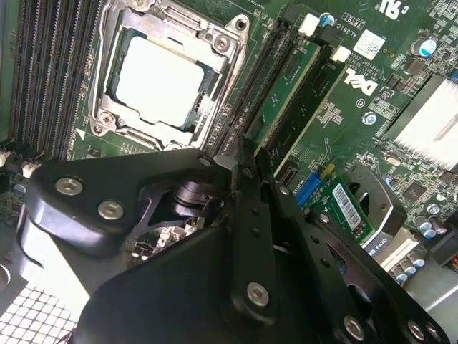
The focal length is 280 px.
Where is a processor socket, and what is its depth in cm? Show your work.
Pixel: (169, 64)
Edges: (97, 64), (231, 86)
Size in the image = √((231 - 97)² + (86 - 64)²) = 136 px
Real size ≈ 7.8 cm
Distance = focal length · real size / size in the image = 280 · 7.8 / 136 = 16.1 cm
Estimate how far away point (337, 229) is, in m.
0.12
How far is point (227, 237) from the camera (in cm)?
8.5
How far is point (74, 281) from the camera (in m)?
0.07
